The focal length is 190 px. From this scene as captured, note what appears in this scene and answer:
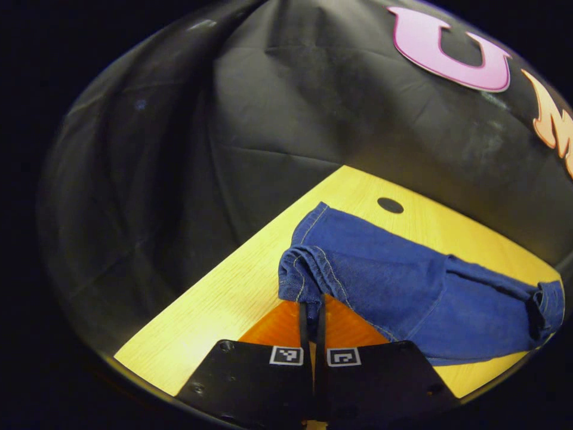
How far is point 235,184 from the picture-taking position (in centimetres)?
55.5

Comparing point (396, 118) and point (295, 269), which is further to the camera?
point (396, 118)

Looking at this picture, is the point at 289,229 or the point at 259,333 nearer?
the point at 259,333

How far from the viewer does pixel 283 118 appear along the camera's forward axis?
409 millimetres

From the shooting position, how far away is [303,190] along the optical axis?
1.650 ft

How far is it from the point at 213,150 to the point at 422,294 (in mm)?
580

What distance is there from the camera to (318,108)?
14.66 inches

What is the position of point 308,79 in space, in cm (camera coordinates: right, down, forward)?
(3.4, -35.4, 33.1)

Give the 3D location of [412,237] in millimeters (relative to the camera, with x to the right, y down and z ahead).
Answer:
(184, 39, 236)

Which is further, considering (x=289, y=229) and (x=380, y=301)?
(x=289, y=229)

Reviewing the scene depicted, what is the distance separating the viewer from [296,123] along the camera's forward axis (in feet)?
1.337

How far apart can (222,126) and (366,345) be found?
1.893ft

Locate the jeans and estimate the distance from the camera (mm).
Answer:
[412, 286], 145 mm

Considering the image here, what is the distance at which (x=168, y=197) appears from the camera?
0.422m

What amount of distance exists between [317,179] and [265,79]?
0.333 meters

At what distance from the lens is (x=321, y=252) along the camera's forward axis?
0.563 feet

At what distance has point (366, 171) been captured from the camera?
427mm

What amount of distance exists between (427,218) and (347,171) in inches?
8.64
